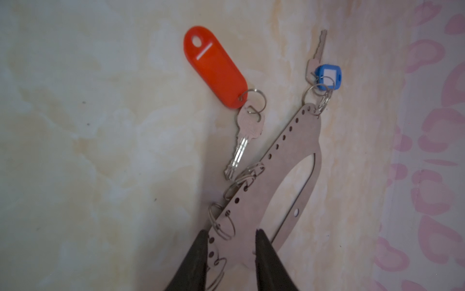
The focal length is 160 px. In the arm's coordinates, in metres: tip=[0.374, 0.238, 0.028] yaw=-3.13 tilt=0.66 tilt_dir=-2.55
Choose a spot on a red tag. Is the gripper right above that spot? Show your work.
Red tag: pixel (213, 65)
Going straight down, the gripper lands at: (214, 224)
Error right in the picture: about -0.002 m
Error up in the picture: about 0.093 m
Picture right, in the arm's axes = (cos(yaw), sin(yaw)) = (cos(-3.13), sin(-3.13)) = (-1.000, -0.012)
Picture up, in the arm's axes = (-sin(yaw), cos(yaw)) = (0.012, -1.000)
Move = error right * picture right + error up * picture up = -0.002 * (-1.000, -0.012) + 0.093 * (0.012, -1.000) = (0.003, -0.093) m
Target = tip + move = (0.374, 0.238) + (0.003, -0.093) = (0.377, 0.145) m
Length of the move = sqrt(0.003^2 + (-0.093)^2) = 0.093 m
Lined up (within 0.02 m)? 0.093 >= 0.02, so no
